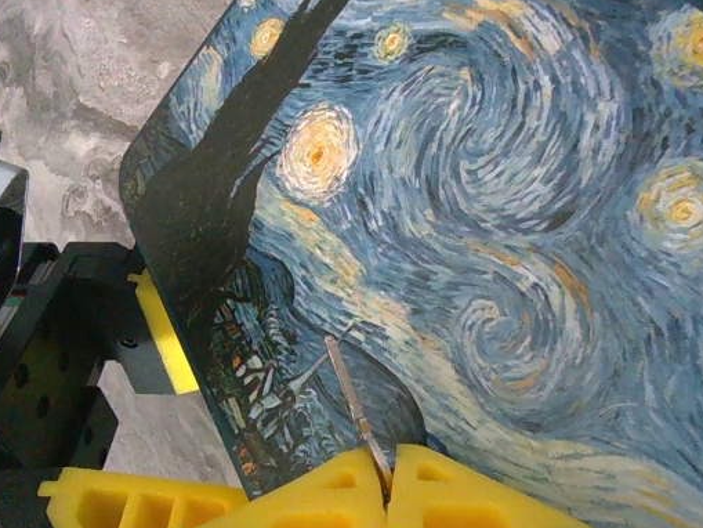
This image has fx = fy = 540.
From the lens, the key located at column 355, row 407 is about ten centimetres away.
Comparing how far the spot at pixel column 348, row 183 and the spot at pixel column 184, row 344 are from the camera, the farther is the spot at pixel column 184, row 344.
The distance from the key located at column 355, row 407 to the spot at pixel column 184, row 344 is six centimetres.
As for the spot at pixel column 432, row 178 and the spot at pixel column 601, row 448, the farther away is the spot at pixel column 432, row 178.
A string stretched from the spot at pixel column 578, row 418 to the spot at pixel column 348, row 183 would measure seven centimetres.
